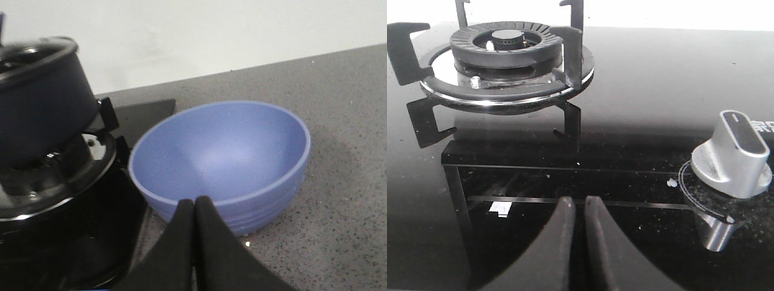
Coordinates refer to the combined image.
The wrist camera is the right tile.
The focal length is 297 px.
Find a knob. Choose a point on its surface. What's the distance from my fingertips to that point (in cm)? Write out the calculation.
Where the fingertips would meet: pixel (579, 218), depth ~ 11.6 cm
Knob: pixel (735, 158), depth ~ 15.5 cm
Forward = object depth - fingertip depth = 15.5 - 11.6 = 3.9 cm
Right of the fingertips ~ 8.0 cm
Down from the fingertips ~ -2.0 cm
Distance = sqrt(forward**2 + right**2 + down**2) = sqrt(3.9**2 + 8.0**2 + (-2.0)**2) = 9.1 cm
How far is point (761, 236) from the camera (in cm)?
15.4
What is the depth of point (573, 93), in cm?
28.3
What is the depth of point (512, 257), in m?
0.14
